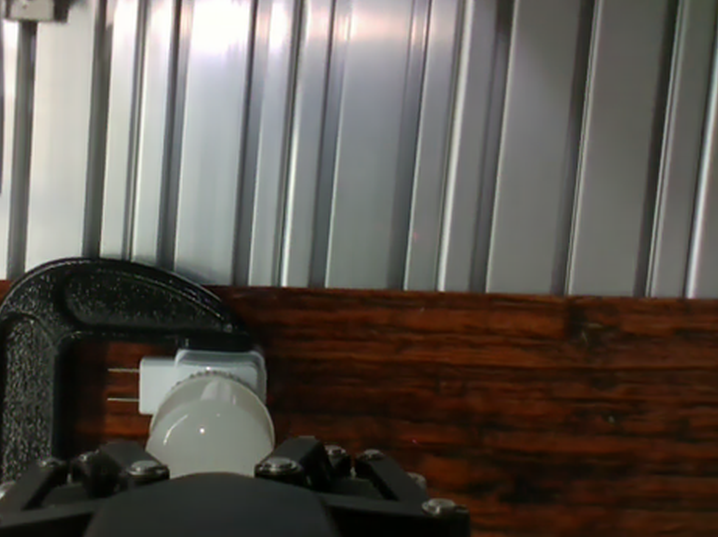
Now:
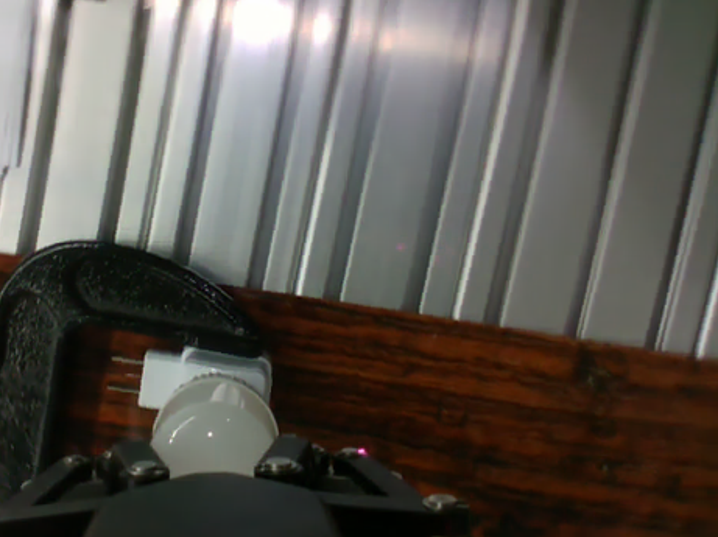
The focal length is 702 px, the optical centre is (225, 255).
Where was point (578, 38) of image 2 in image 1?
out of view
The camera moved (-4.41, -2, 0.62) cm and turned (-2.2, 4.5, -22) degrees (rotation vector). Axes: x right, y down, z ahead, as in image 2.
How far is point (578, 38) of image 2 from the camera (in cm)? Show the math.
In image 1: out of view, so can't triangulate
Estimated depth ≈ 34.4 cm
